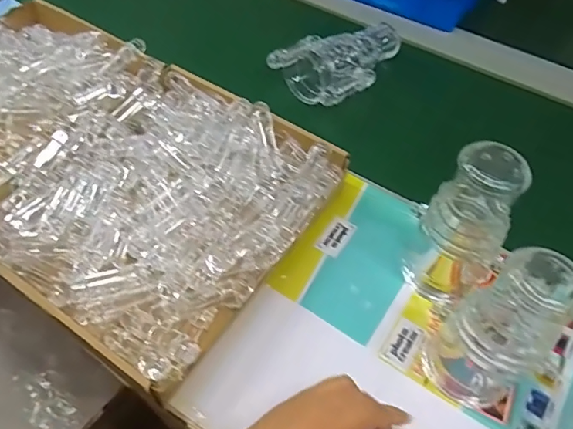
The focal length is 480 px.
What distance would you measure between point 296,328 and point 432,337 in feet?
0.431

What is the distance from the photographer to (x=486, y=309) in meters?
0.361

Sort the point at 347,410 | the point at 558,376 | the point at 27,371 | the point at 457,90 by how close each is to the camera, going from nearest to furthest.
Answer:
the point at 347,410
the point at 558,376
the point at 27,371
the point at 457,90

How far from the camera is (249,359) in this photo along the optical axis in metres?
0.469

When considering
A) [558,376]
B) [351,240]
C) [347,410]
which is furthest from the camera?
[351,240]

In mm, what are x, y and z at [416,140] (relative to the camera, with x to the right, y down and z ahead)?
(212, -121, 788)

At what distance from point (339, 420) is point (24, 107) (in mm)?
538

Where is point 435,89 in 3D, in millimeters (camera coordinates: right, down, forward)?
(232, -194, 753)

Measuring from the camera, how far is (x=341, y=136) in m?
0.792

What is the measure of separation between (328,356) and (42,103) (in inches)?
18.32

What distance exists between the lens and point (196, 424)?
42.2 centimetres

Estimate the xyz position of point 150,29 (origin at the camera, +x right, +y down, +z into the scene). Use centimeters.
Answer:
(-31.4, -42.8, 111.8)

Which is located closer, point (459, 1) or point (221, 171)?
point (221, 171)

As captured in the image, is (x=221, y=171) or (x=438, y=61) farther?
(x=438, y=61)

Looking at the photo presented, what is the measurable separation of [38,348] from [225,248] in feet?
1.286

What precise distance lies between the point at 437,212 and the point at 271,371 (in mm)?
216

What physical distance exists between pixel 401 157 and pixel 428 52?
169 mm

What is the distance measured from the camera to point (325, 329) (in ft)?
1.577

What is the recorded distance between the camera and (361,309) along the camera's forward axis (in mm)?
490

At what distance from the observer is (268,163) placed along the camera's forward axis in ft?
1.749

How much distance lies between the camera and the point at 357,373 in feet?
1.502

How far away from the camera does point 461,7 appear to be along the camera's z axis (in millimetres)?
770

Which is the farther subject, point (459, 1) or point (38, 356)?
point (459, 1)
